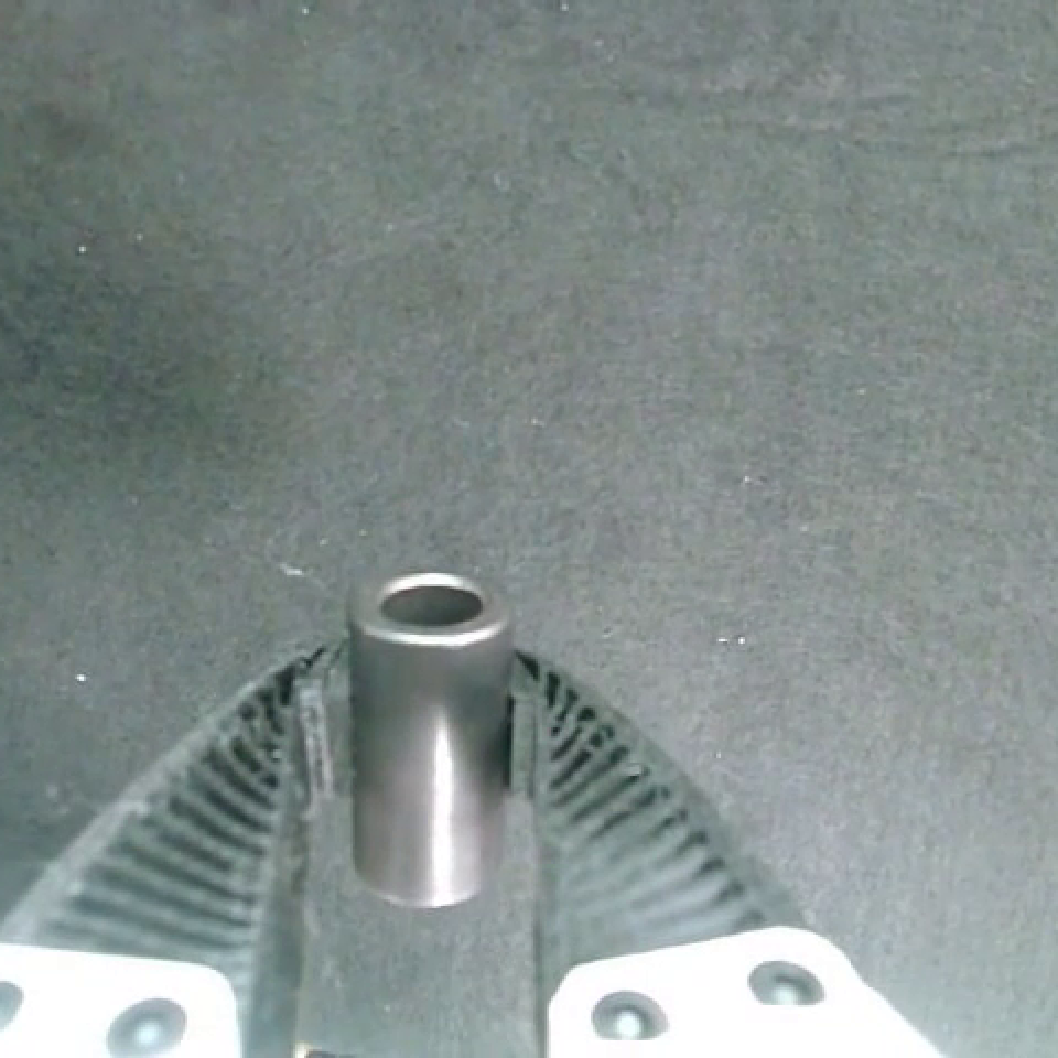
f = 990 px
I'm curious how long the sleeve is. 43 millimeters
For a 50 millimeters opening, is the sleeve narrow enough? yes
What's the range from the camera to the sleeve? 121 millimeters
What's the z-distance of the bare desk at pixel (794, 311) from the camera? 211 millimeters
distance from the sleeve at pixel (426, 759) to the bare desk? 137 millimeters
